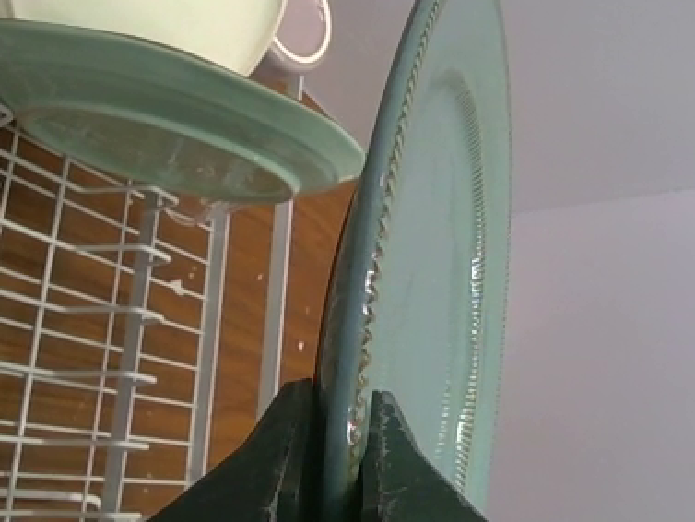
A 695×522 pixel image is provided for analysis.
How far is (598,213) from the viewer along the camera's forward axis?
3.210 ft

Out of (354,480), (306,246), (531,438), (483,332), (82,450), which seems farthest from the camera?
(531,438)

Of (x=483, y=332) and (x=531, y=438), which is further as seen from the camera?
(x=531, y=438)

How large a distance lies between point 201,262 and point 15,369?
0.178 metres

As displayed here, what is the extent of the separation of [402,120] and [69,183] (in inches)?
14.15

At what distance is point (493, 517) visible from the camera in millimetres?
900

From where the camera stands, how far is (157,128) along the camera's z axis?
12.19 inches

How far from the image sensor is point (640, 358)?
2.907 ft

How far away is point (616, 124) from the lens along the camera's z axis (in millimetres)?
802

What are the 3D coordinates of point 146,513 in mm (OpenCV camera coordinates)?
(-143, 181, 515)

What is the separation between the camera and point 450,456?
0.226 m

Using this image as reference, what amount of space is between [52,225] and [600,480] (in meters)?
0.709

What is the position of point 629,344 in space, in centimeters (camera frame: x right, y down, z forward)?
(36.1, 10.6, 89.9)

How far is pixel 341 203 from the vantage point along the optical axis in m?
0.830

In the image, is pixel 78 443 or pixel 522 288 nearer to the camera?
pixel 78 443

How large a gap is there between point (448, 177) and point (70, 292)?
304 mm

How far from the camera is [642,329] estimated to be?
898 mm

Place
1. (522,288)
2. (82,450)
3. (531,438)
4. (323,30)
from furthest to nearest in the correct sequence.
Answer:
1. (522,288)
2. (531,438)
3. (323,30)
4. (82,450)

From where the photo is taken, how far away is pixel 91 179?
0.453m

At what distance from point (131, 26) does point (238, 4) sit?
0.068m

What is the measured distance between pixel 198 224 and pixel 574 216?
2.053 ft

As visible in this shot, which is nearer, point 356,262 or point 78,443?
point 356,262

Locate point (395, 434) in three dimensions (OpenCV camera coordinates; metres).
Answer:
(0.007, 0.026, 0.109)
